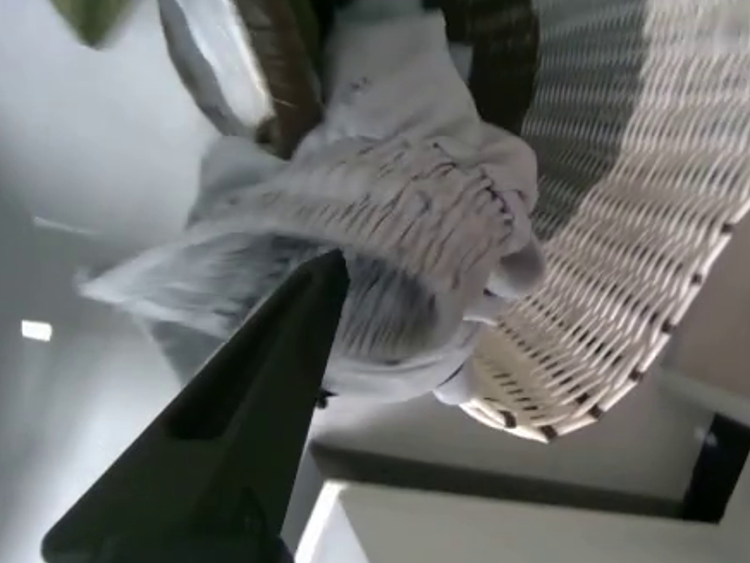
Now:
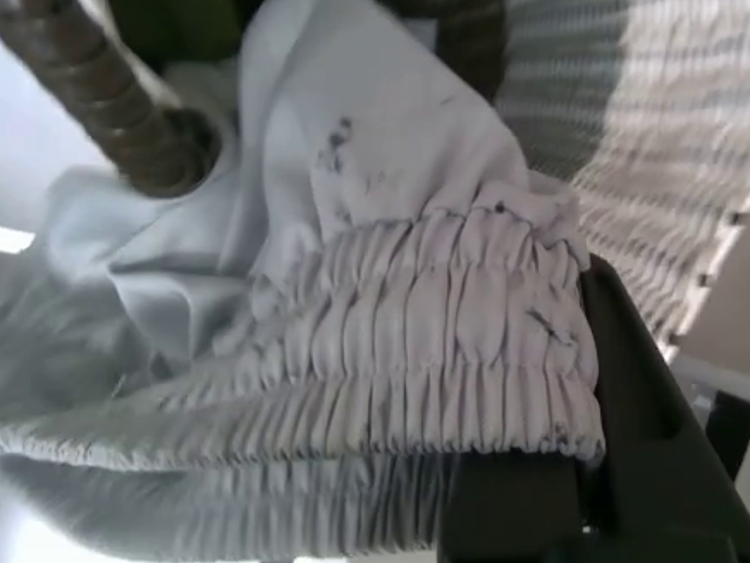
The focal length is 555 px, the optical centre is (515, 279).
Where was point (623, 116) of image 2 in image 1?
[636, 139]
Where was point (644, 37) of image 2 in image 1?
[659, 72]
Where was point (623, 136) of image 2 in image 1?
[635, 157]
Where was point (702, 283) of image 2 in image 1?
[695, 279]
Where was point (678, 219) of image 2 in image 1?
[678, 228]
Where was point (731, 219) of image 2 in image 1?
[723, 228]
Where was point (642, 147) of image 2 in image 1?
[651, 166]
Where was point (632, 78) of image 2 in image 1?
[646, 107]
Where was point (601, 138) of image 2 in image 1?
[616, 158]
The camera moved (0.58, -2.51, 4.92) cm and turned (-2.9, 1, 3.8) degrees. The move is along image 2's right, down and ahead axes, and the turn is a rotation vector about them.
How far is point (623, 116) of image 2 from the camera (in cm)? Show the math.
Match in image 1: (636, 139)
Lens distortion: small
Corrected for the turn = (636, 139) rotated by (2.9, -1, -3.8) degrees = (617, 102)
Disparity in y = 102 − 116 = -14 px
Pixels from centre = 102 − 279 = -177 px
Depth = (focal length × move down − pixels from centre × move ahead) / disparity = (555 × (-2.51) − (-177) × 4.92) / (-14) = (-1393.05 − (-870.84)) / (-14) = -522.21 / (-14) = 37.3 cm
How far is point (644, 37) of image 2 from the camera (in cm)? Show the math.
Match in image 1: (659, 72)
Lens distortion: small
Corrected for the turn = (659, 72) rotated by (2.9, -1, -3.8) degrees = (636, 31)
Disparity in x = 636 − 644 = -8 px, too small to triangulate
Depth ≈ 35.2 cm
